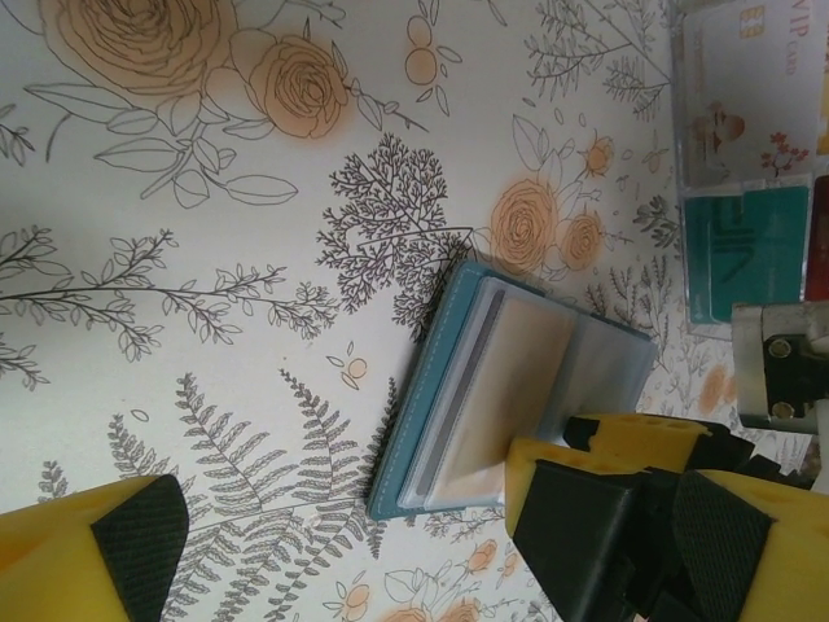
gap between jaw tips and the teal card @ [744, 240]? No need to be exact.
266 mm

